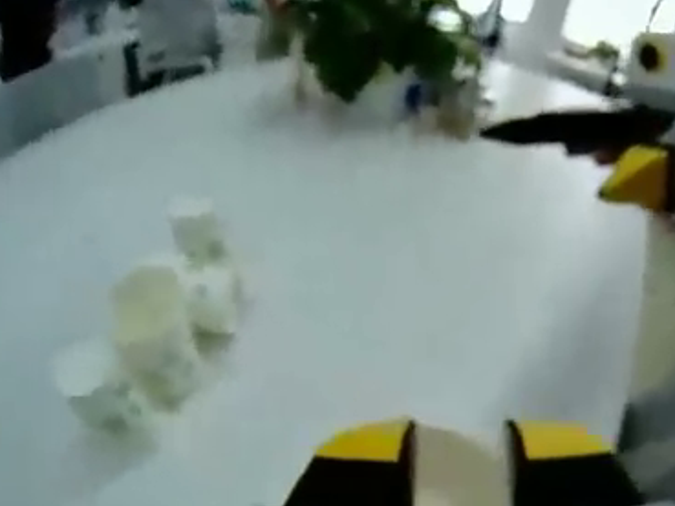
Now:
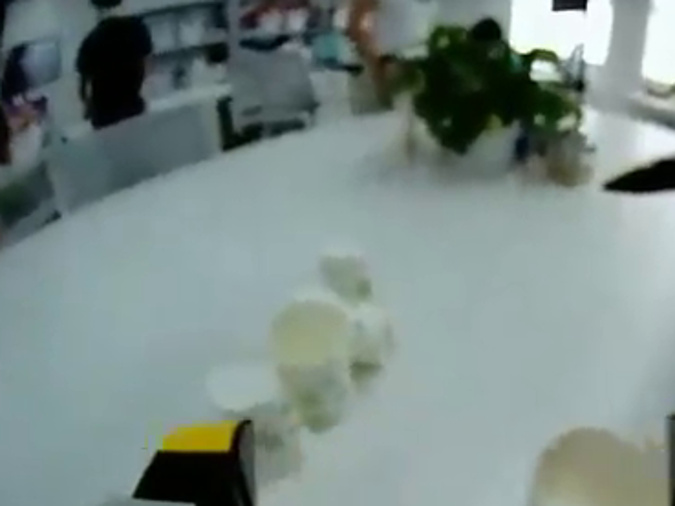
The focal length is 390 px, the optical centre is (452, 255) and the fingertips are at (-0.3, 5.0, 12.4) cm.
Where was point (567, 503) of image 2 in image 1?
out of view
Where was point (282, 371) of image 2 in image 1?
[120, 347]
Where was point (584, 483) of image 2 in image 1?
[428, 490]
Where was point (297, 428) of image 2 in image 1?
[139, 408]
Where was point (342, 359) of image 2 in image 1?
[182, 330]
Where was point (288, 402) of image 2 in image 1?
[127, 381]
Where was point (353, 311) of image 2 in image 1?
[195, 276]
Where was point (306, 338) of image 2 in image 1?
[143, 310]
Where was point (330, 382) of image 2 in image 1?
[171, 356]
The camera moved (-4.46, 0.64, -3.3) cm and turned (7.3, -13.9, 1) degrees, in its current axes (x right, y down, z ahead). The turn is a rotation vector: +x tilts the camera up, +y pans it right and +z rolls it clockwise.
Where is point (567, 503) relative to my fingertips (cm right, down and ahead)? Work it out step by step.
Same point in image 1: out of view, so can't triangulate
Estimated depth ≈ 16.1 cm
Right of the camera ≈ 5.8 cm
Down from the camera ≈ 12.4 cm
Offset = (right, down, depth) - fingertips = (5.8, 12.4, 16.1) - (-0.3, 5.0, 12.4) = (6.1, 7.4, 3.7) cm
Between the fingers? no
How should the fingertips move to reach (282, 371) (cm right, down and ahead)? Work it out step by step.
Same point in image 1: (120, 347)
Lens distortion: too large to triangulate
Estimated depth ≈ 24.2 cm
Right of the camera ≈ -11.7 cm
Down from the camera ≈ 8.0 cm
Offset = (right, down, depth) - fingertips = (-11.7, 8.0, 24.2) - (-0.3, 5.0, 12.4) = (-11.4, 3.0, 11.8) cm
Between the fingers? no
